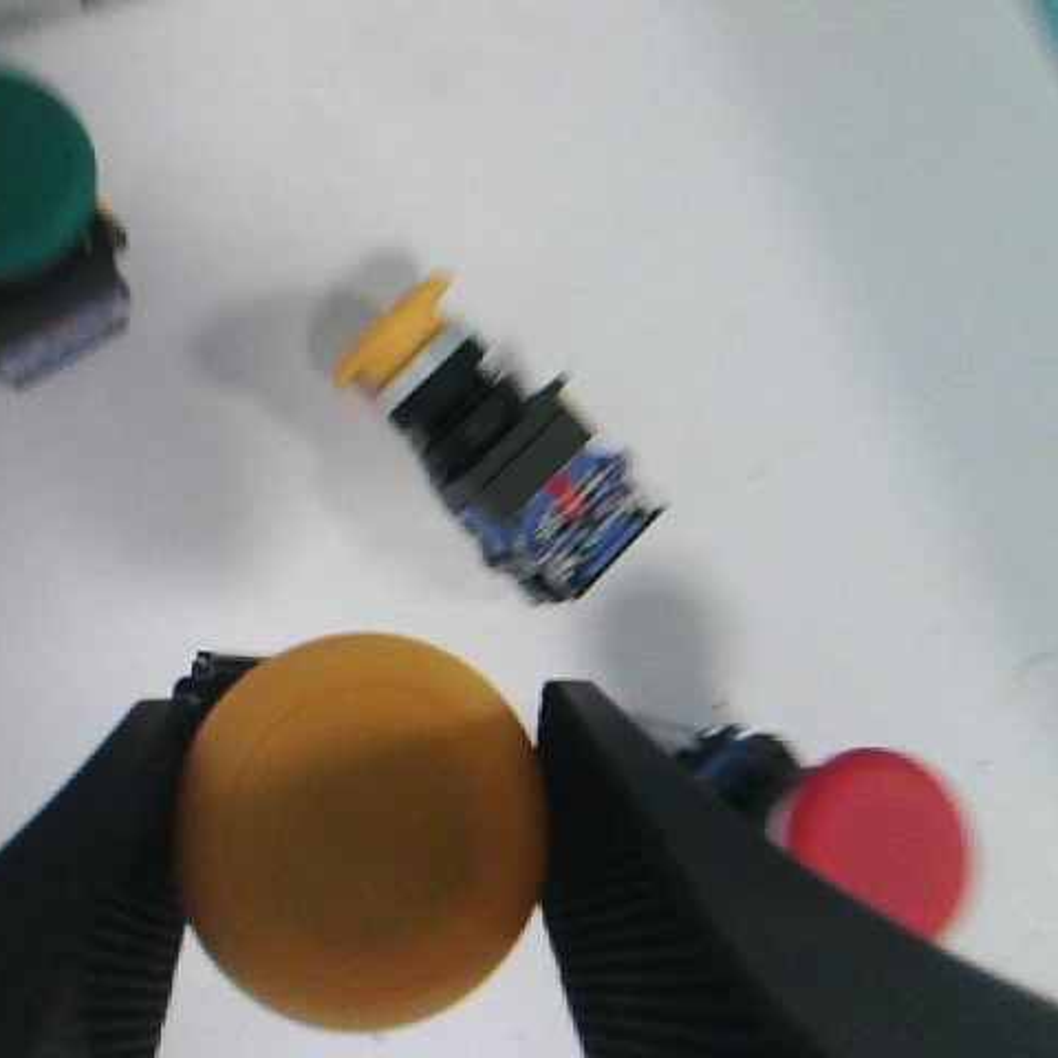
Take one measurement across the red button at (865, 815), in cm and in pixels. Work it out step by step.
Actual size ≈ 3.6 cm
Opposite edges: (806, 776), (965, 882)
Size in the image = √((965 − 806)² + (882 − 776)²) = 191 px
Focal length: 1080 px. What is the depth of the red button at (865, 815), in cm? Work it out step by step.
Distance from the camera = focal length × actual size / size in the image = 1080 × 3.6 / 191 = 20.4 cm
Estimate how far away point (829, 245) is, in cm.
30.9
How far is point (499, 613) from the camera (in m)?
0.276
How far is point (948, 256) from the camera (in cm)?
31.4
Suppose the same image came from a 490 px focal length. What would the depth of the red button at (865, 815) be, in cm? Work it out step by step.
Distance from the camera = focal length × actual size / size in the image = 490 × 3.6 / 191 = 9.2 cm
